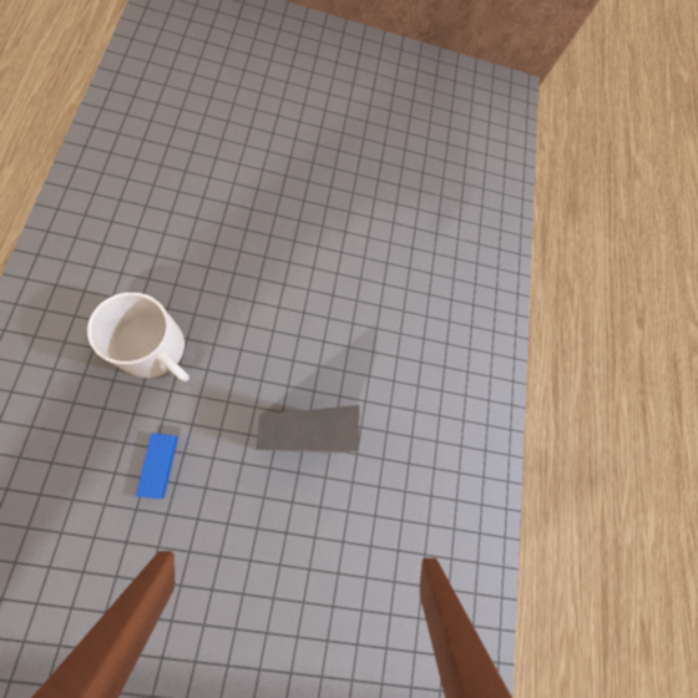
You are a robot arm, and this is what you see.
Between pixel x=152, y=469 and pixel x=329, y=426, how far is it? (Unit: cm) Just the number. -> 22.7
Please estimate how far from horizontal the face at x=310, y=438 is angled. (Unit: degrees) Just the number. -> 57
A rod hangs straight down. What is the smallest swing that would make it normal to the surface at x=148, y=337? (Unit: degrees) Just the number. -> 0
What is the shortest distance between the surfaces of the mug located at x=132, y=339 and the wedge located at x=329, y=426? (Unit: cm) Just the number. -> 9.9
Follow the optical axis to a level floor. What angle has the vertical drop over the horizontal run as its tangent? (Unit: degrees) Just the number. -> 72
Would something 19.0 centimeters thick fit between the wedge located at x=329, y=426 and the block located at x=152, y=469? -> nope
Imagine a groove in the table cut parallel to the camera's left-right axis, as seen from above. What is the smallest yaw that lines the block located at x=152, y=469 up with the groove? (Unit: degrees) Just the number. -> 83
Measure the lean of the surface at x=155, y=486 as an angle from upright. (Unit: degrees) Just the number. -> 89
